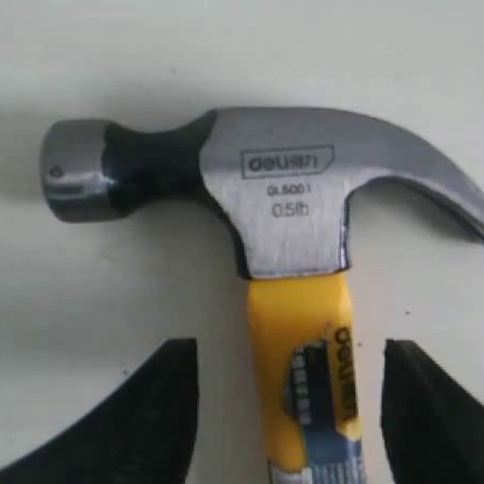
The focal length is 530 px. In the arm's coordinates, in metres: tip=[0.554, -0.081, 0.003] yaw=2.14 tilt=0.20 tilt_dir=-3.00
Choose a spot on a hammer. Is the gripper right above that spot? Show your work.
Hammer: pixel (303, 216)
Where the gripper would land: (296, 376)
Error right in the picture ≈ 0.001 m
Error up in the picture ≈ 0.037 m
Picture right, in the arm's axes = (cos(yaw), sin(yaw)) = (cos(2.14), sin(2.14)) = (-0.539, 0.842)
Picture up, in the arm's axes = (-sin(yaw), cos(yaw)) = (-0.842, -0.539)
Move = error right · picture right + error up · picture up = 0.001 · (-0.539, 0.842) + 0.037 · (-0.842, -0.539) = (-0.032, -0.019) m
New position = tip + move = (0.554, -0.081) + (-0.032, -0.019) = (0.522, -0.100) m
Length of the move = √((-0.032)² + (-0.019)²) = 0.037 m
Lined up (within 0.02 m)? 0.037 ≥ 0.02, so no
